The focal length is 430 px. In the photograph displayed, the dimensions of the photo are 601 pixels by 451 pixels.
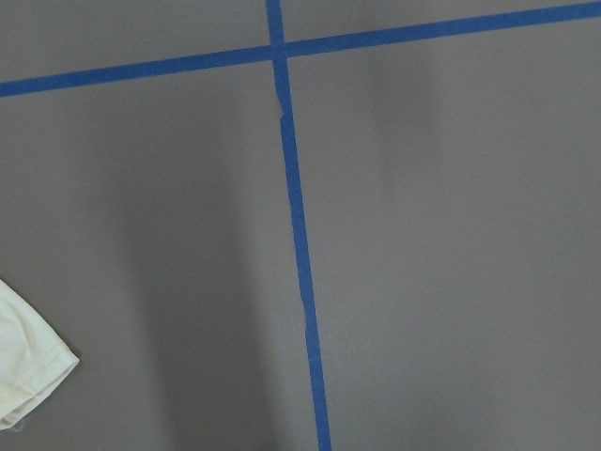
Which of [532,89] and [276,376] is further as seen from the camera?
[276,376]

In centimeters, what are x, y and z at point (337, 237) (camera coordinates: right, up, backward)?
(2.7, -1.0, -32.1)

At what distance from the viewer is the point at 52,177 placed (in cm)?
32.2

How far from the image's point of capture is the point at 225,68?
0.31 meters

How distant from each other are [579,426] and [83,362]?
39.1 centimetres

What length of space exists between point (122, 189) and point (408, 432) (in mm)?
288

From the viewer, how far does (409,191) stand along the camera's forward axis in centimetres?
31.4

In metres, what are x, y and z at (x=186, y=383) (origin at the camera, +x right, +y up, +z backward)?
(-0.090, -0.125, -0.341)

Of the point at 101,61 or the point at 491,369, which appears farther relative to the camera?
the point at 491,369

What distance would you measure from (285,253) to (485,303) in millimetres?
153

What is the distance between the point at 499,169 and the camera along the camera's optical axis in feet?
1.02

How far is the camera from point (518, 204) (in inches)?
12.33

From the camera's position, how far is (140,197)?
1.056 feet

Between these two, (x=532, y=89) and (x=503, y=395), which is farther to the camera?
(x=503, y=395)

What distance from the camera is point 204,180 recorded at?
0.32 meters

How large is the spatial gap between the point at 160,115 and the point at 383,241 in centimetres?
18.7

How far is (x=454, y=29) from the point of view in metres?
0.30

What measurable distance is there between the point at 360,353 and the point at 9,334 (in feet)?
0.90

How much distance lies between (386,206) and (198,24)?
7.25 inches

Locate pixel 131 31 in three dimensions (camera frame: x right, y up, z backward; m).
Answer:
(-0.119, 0.136, -0.305)

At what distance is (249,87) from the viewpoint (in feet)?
1.01
